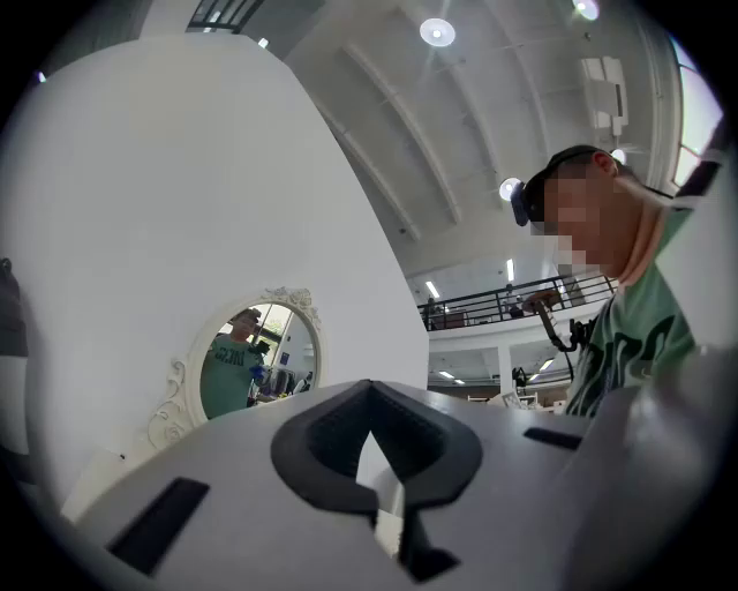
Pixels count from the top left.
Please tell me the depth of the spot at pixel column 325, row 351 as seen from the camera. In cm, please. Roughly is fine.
roughly 77 centimeters
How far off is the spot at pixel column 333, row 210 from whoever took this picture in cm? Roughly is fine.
roughly 110 centimeters
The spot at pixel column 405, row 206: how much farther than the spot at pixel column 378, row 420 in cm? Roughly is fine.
roughly 466 centimeters
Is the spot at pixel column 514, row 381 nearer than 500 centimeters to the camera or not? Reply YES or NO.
YES
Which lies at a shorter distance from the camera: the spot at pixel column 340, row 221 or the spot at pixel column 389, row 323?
the spot at pixel column 340, row 221
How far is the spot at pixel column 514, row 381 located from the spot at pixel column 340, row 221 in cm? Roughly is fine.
roughly 366 centimeters
